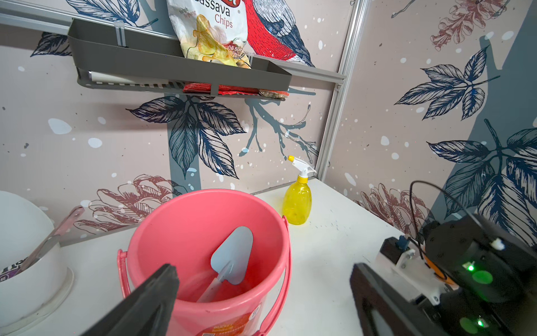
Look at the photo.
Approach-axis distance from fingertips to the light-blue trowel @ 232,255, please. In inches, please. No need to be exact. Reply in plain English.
7in forward.
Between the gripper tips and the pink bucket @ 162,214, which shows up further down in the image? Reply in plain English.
In the image, the gripper tips appear further down.
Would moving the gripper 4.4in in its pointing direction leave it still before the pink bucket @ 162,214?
Yes
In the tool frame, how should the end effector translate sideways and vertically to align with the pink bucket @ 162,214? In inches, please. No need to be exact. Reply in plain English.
The gripper should go 6in to the left and 4in down.
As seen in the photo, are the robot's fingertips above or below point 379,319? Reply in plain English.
The robot's fingertips appear above point 379,319 in the photo.
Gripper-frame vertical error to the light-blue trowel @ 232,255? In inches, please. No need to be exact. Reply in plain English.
Shift 8in down.
